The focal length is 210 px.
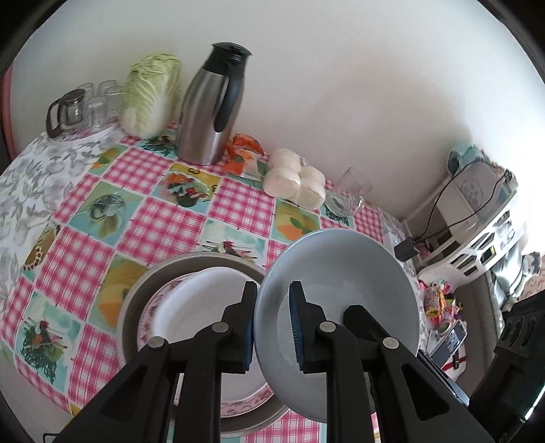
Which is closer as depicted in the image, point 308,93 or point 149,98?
point 149,98

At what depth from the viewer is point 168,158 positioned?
1.353 ft

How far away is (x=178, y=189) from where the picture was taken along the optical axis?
0.37 metres

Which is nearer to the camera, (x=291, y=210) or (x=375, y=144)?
(x=291, y=210)

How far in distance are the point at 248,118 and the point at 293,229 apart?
0.35 meters

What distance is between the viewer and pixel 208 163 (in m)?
0.45

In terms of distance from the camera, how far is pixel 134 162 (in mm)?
359

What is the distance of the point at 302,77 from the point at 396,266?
520 mm

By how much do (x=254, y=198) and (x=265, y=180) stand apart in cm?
4.7

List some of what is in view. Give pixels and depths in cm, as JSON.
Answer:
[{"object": "metal basin", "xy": [136, 300], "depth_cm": 19.4}]

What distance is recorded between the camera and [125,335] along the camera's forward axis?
0.17 metres

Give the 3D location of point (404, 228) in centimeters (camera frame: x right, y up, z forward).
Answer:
(52.5, 2.4, 71.1)

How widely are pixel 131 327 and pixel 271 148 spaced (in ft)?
1.89

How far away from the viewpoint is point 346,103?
46.5 cm

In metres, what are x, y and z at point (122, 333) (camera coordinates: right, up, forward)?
(-0.160, -0.106, 0.163)

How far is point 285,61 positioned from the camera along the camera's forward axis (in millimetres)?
393

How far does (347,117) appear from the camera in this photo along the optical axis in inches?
19.63
